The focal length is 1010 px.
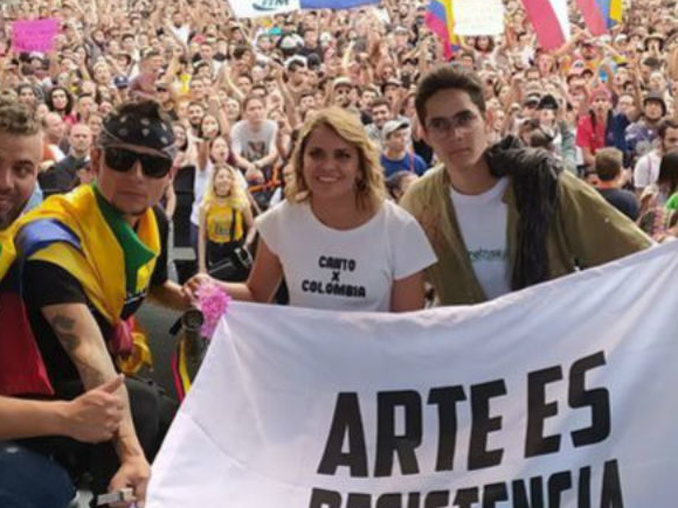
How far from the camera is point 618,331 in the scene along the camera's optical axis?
2.87 meters

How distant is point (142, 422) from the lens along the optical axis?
329 cm

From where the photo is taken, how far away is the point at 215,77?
12.6 metres

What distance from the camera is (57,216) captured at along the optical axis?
3017 mm

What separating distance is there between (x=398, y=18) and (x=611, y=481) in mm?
22530

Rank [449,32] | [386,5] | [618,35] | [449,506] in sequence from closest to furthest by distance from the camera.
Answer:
[449,506] < [449,32] < [618,35] < [386,5]

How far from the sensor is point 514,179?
339 cm

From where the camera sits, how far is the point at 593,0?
12.7m

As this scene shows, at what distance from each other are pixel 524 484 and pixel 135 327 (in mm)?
1555

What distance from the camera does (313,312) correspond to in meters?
3.19

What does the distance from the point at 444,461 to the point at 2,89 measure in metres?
10.4

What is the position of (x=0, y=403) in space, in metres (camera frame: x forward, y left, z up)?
(2.75, 0.89, -0.39)

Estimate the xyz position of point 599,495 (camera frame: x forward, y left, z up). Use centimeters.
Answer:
(268, -70, -65)

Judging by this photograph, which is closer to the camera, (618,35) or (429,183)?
(429,183)

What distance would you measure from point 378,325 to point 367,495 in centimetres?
53

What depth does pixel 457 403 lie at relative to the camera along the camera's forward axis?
2.96m

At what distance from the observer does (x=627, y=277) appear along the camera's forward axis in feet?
9.60

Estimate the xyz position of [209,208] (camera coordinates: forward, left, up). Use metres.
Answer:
(7.50, 0.94, 0.34)

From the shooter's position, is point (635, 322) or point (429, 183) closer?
point (635, 322)

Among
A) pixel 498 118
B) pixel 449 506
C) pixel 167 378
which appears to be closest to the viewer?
pixel 449 506

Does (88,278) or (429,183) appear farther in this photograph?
(429,183)

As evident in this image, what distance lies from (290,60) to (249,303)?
11.0 meters

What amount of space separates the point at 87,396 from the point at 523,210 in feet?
5.01
